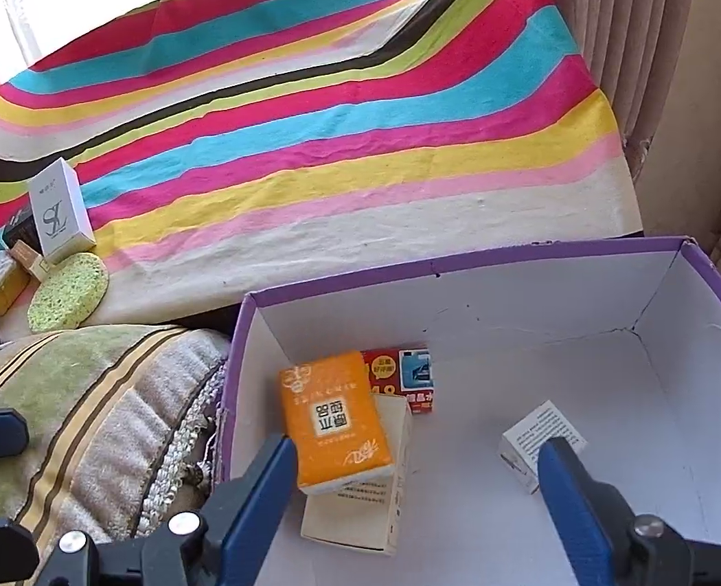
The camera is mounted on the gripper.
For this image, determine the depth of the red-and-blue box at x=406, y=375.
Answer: ~28.7 cm
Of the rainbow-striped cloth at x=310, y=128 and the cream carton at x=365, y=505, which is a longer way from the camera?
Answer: the rainbow-striped cloth
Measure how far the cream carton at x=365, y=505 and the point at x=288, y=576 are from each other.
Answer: ~6.7 cm
